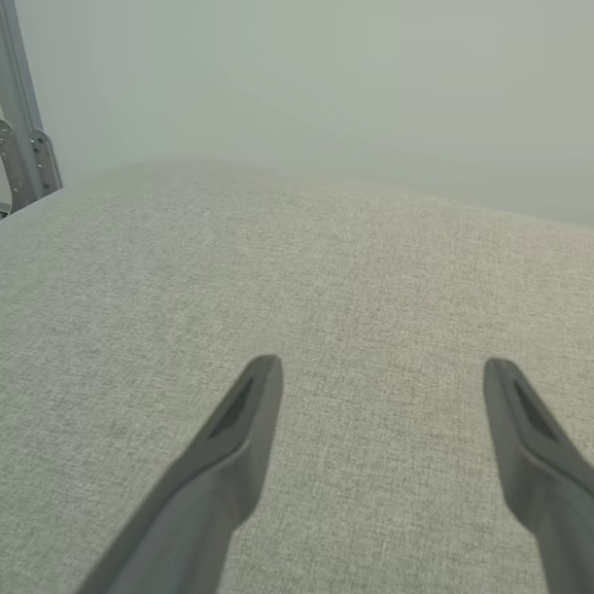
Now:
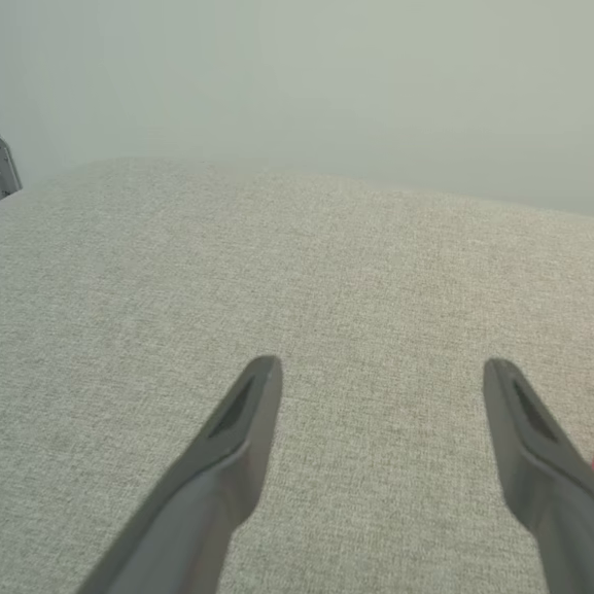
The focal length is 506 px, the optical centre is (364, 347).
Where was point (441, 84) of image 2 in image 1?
[476, 97]
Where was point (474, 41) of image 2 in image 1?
[511, 56]
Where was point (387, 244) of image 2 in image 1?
[425, 254]
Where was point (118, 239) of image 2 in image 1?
[167, 237]
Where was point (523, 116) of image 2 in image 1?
[557, 132]
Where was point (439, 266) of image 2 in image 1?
[476, 277]
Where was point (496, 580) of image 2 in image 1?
[532, 584]
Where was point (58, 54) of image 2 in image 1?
[103, 53]
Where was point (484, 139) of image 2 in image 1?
[516, 152]
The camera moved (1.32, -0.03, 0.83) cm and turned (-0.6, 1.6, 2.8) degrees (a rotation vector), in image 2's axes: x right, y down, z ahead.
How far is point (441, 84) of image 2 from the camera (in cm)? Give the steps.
Same point in image 1: (476, 97)
Lens distortion: small
Without the rotation = (476, 97) rotated by (0.6, -1.6, -2.8) degrees = (449, 87)
Disparity in x = 449 − 441 = 8 px, too small to triangulate
Depth ≈ 65.8 cm
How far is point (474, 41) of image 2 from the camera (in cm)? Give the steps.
Same point in image 1: (511, 56)
Lens distortion: small
Without the rotation = (511, 56) rotated by (0.6, -1.6, -2.8) degrees = (482, 45)
Disparity in x = 482 − 474 = 8 px, too small to triangulate
Depth ≈ 62.3 cm
